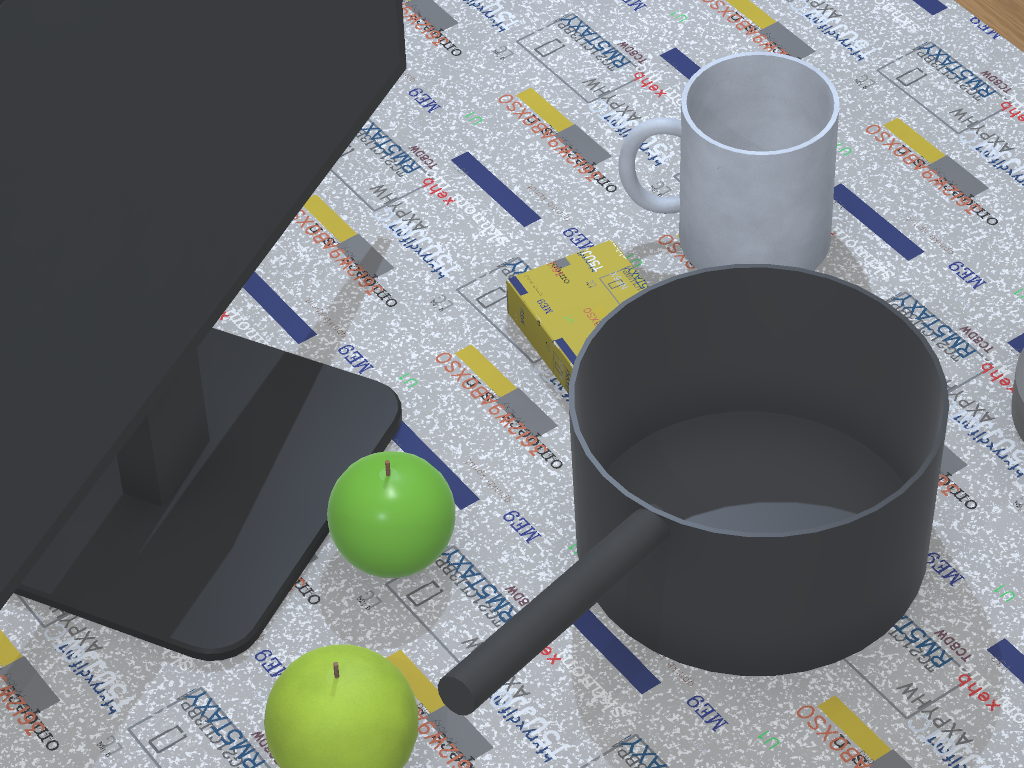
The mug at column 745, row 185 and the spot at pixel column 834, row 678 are 31 cm apart.
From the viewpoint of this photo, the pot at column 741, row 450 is 179 cm away.
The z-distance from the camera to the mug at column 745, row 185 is 183 cm.
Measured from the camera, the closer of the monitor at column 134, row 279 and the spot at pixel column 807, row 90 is the monitor at column 134, row 279.
